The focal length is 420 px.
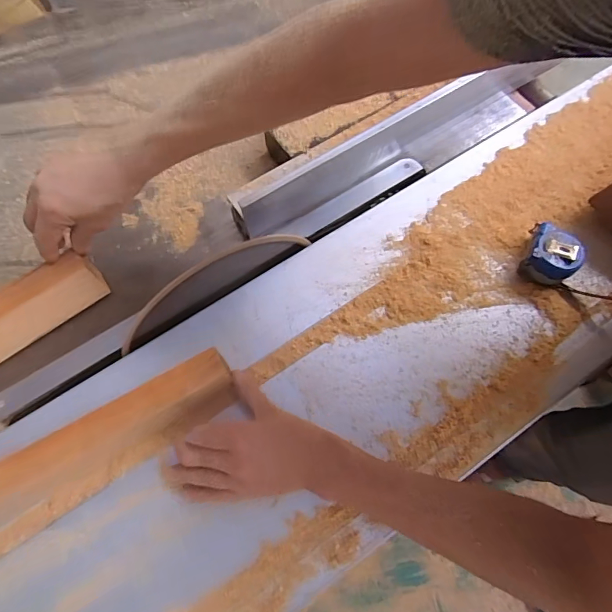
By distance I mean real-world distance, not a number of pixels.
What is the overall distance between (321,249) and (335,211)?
6.1 centimetres

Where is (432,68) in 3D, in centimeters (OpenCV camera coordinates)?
(9.5, -17.8, 31.6)

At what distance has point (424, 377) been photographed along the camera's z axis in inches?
19.39

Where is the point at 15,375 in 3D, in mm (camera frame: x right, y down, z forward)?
(-342, 82, 499)

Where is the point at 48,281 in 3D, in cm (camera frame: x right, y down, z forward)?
(-28.7, -2.7, 47.2)

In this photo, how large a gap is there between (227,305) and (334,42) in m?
0.31

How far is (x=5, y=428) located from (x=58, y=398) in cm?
6.3

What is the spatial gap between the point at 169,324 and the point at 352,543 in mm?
317

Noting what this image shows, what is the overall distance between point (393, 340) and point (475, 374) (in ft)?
0.33

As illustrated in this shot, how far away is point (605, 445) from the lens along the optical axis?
0.65 metres

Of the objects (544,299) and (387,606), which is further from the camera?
(387,606)

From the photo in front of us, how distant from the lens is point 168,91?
0.66 metres

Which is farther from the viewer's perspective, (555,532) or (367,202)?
(367,202)

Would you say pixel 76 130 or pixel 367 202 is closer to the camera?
pixel 367 202

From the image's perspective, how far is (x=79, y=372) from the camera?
495 mm

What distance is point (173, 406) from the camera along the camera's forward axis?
42.9 centimetres

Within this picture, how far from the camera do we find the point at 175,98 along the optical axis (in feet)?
2.13

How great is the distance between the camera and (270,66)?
1.128ft

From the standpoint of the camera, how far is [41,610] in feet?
1.36

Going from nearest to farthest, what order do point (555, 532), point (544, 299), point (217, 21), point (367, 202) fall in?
point (555, 532)
point (544, 299)
point (367, 202)
point (217, 21)

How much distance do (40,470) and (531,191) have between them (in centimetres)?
67.3

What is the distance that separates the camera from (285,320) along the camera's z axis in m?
0.52

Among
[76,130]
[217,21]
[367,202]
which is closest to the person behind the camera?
[367,202]
